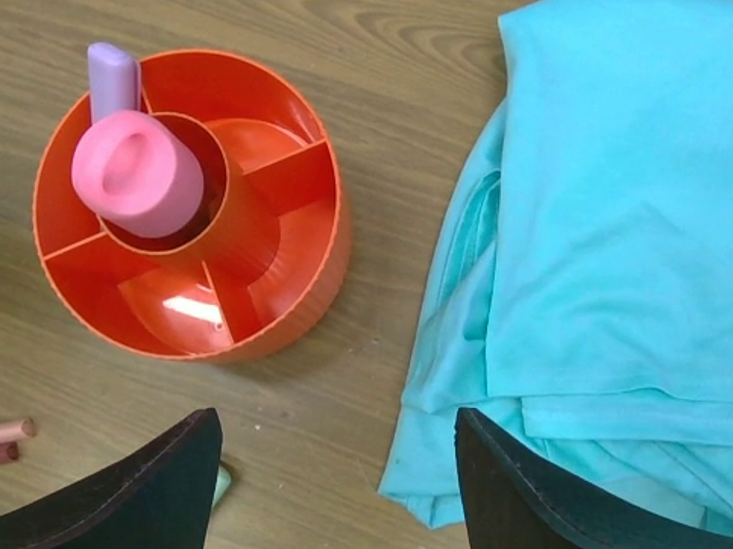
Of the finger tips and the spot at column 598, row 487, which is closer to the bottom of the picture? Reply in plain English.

The spot at column 598, row 487 is nearer the bottom of the picture than the finger tips.

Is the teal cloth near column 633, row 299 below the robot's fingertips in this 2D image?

No.

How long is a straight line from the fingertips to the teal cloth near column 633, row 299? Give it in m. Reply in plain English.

0.247 m.

